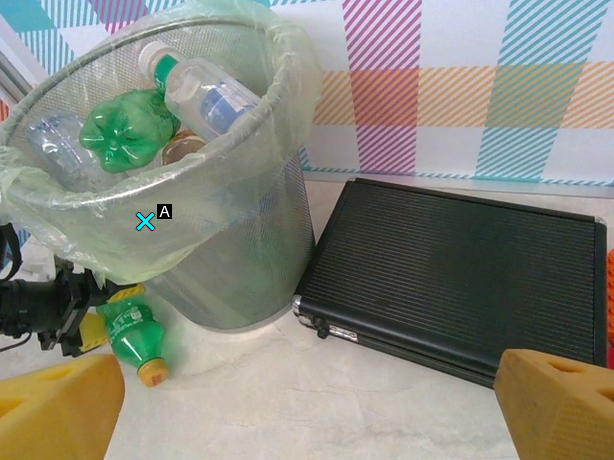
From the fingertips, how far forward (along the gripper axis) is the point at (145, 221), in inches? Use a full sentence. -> Projected onto the approach axis, the distance from the fingertips to the point at (145, 221) comes to 6.8 in.
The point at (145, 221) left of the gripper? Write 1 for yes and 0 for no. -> 1
